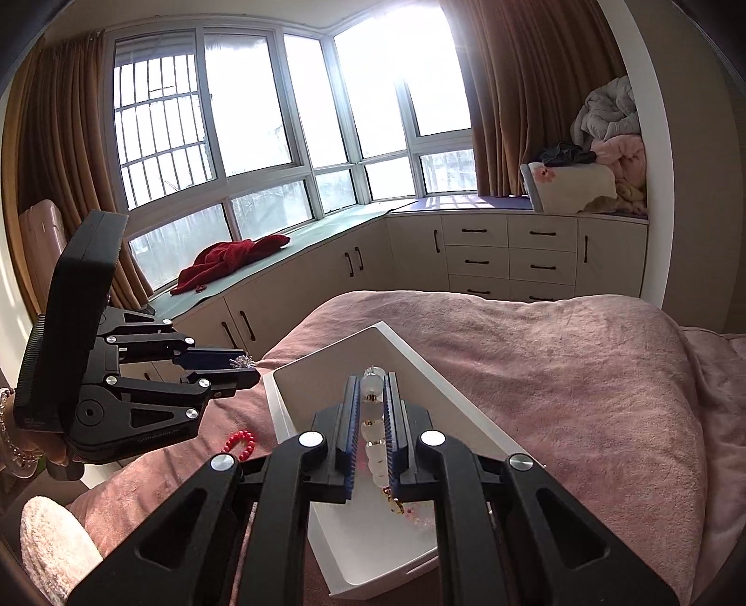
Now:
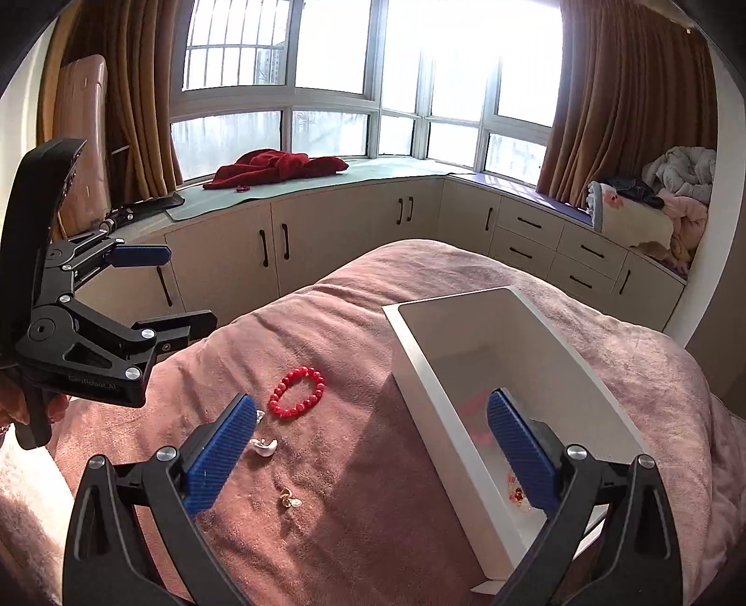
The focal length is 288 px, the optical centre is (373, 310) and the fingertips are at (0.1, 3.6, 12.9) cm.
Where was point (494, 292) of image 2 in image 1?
[362, 333]
